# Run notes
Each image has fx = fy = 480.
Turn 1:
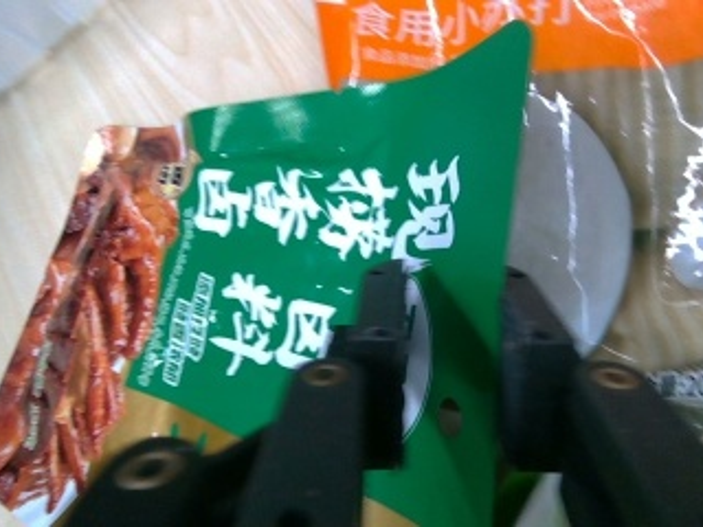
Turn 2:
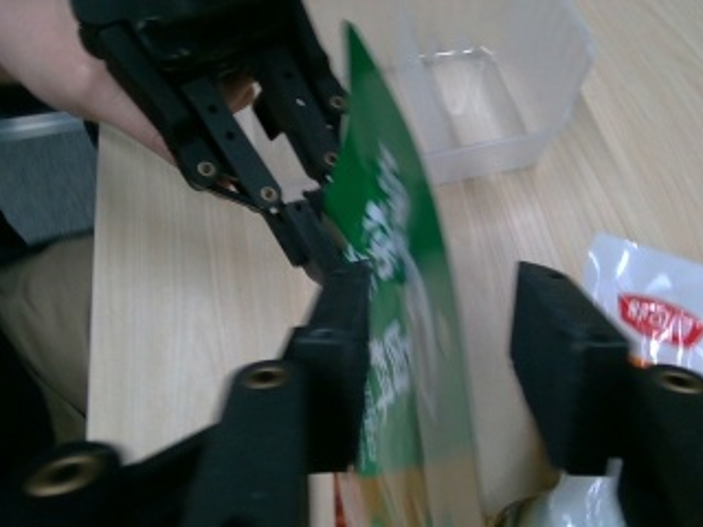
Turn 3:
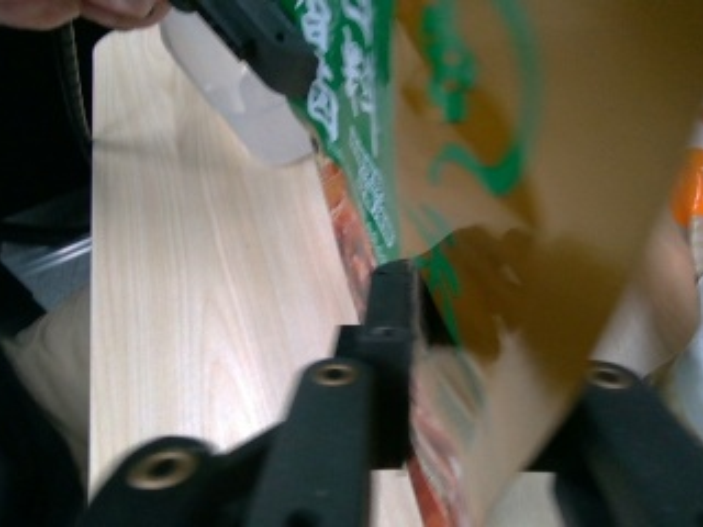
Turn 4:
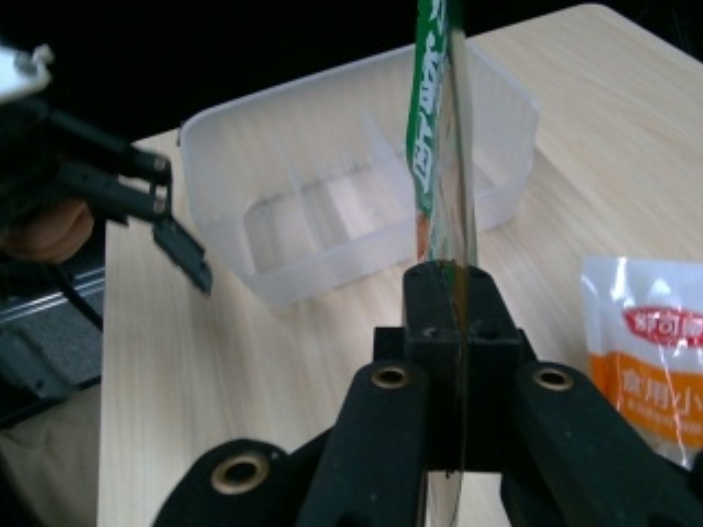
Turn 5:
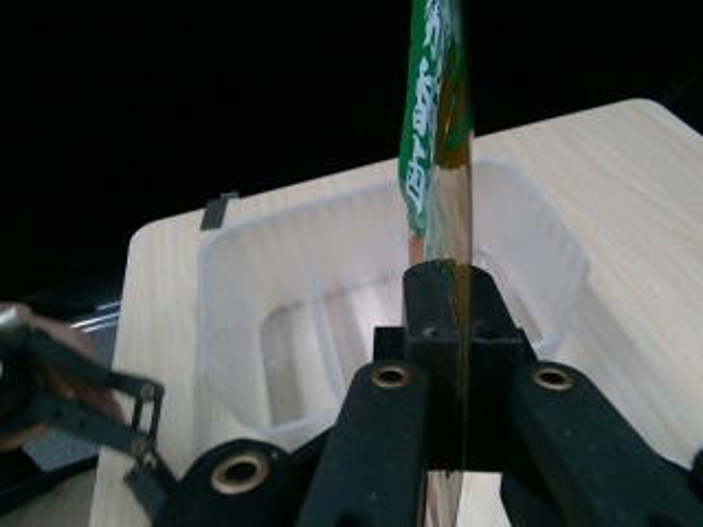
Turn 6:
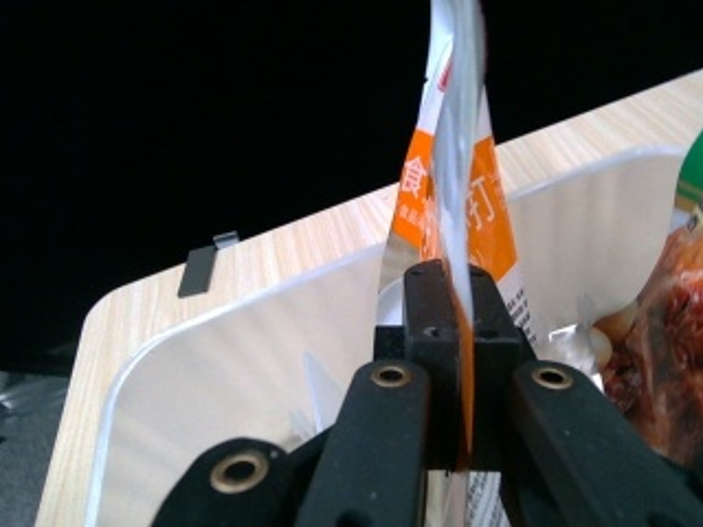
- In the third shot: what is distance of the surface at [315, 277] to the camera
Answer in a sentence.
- The z-distance from the camera to the surface at [315, 277] is 25.9 cm.
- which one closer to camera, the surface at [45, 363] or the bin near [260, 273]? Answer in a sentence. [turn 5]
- Measured from the camera, the closer of the surface at [45, 363] and the bin near [260, 273] is the surface at [45, 363].
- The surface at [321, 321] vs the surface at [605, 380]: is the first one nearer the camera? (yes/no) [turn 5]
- No.
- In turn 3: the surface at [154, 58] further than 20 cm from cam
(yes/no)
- Yes.
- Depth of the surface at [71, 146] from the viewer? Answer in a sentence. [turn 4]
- The z-distance from the camera to the surface at [71, 146] is 23.8 cm.
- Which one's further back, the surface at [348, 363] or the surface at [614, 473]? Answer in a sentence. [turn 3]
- Looking at the surface at [348, 363] and the surface at [614, 473], the one further back is the surface at [348, 363].
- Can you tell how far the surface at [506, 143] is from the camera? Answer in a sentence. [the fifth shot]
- From where the picture was taken, the surface at [506, 143] is about 51.4 cm away.
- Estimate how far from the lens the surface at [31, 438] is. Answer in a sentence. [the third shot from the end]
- Looking through the camera, the surface at [31, 438] is about 42.9 cm away.
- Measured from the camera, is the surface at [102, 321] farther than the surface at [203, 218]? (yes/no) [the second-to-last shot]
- Yes.
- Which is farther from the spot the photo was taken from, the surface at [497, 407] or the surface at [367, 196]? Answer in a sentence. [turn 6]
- Of the surface at [497, 407] and the surface at [367, 196], the camera is farther from the surface at [367, 196].
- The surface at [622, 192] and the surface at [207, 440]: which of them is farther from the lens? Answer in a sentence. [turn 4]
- Of the surface at [622, 192] and the surface at [207, 440], the one farther from the camera is the surface at [622, 192].
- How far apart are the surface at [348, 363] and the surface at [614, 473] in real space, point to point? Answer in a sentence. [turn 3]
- In the real scene, the surface at [348, 363] and the surface at [614, 473] are separated by 3.9 cm, point to point.
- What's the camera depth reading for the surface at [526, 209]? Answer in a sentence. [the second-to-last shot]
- The surface at [526, 209] is at a depth of 34.6 cm.
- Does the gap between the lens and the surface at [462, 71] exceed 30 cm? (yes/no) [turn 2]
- Yes.
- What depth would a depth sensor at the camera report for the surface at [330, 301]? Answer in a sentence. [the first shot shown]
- Judging by eye, the surface at [330, 301] is 13.3 cm from the camera.
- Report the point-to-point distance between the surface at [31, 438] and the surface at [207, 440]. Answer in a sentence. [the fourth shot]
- The surface at [207, 440] lies at a distance from the surface at [31, 438] of about 22.2 cm.
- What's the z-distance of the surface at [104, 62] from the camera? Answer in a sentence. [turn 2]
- Measured from the camera, the surface at [104, 62] is 17.5 cm away.
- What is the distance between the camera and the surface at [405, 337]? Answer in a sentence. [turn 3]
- Along the camera's viewing axis, the surface at [405, 337] is 7.8 cm out.
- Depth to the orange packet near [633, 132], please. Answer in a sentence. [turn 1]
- The camera depth at the orange packet near [633, 132] is 11.9 cm.
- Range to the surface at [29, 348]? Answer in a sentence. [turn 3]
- The surface at [29, 348] has a depth from the camera of 40.2 cm.
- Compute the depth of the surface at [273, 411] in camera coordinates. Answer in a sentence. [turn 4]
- The surface at [273, 411] appears at a camera distance of 30.9 cm.
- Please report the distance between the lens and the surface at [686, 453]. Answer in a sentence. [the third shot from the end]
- The camera sees the surface at [686, 453] at a depth of 21.0 cm.
